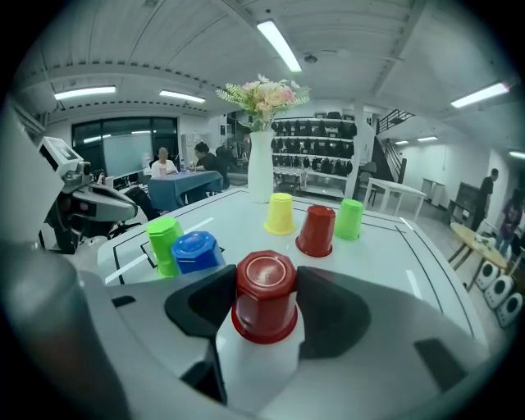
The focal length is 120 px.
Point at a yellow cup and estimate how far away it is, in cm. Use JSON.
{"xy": [280, 222], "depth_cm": 26.2}
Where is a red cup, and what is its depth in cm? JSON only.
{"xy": [314, 239], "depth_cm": 19.8}
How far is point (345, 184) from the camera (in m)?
2.819
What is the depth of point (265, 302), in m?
0.073
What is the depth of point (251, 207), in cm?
40.2
